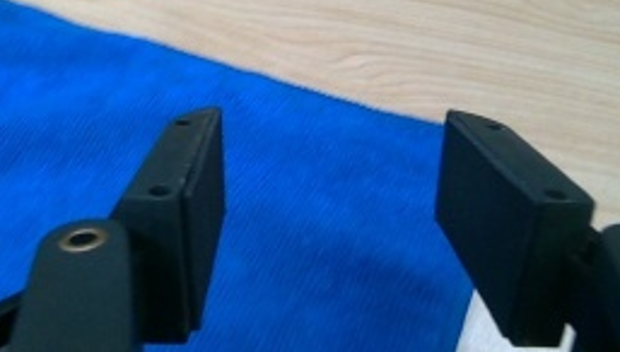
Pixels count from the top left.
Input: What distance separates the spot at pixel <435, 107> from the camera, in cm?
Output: 21.1 cm
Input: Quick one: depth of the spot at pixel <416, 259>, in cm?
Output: 16.8 cm
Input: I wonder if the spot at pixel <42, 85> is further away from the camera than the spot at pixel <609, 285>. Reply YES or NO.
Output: YES
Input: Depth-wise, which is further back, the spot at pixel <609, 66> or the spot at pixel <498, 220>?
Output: the spot at pixel <609, 66>
